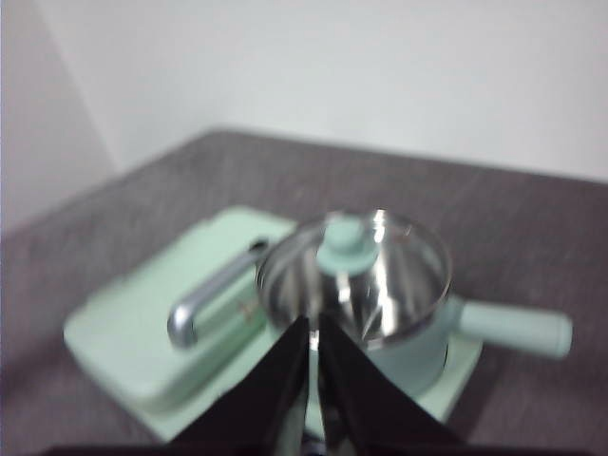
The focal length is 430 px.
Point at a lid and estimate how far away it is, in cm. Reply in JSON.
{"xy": [355, 254], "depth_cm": 33.5}
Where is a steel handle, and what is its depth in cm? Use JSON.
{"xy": [180, 323], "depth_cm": 36.7}
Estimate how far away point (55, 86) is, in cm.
105.5
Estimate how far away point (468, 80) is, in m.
0.69
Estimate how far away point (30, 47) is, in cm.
99.0
